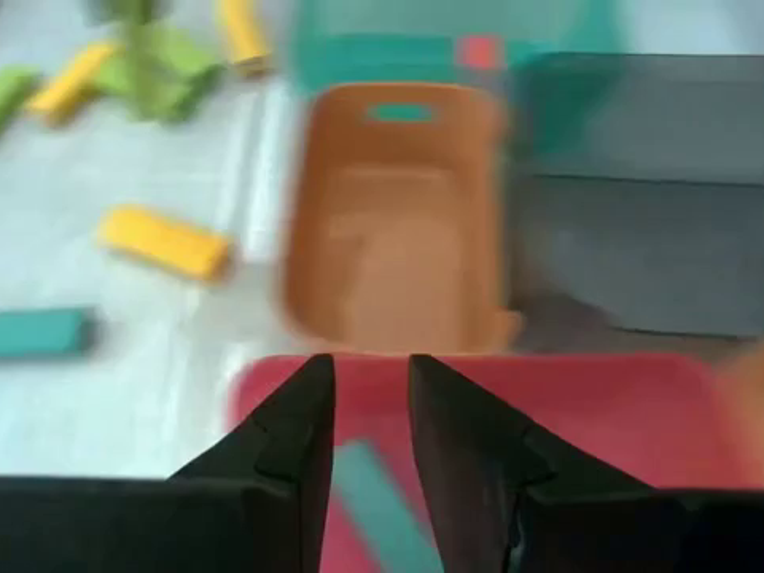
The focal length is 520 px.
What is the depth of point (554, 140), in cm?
29.9
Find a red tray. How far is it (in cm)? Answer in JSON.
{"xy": [631, 406], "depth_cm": 23.2}
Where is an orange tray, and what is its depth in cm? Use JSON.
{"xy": [393, 257], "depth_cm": 29.5}
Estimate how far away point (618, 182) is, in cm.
30.9
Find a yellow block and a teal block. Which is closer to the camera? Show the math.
Yellow block: at (188, 249), depth ≈ 28.9 cm
Teal block: at (390, 530), depth ≈ 21.7 cm
Depths: 21.7 < 28.9
Answer: teal block
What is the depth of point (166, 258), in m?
0.29
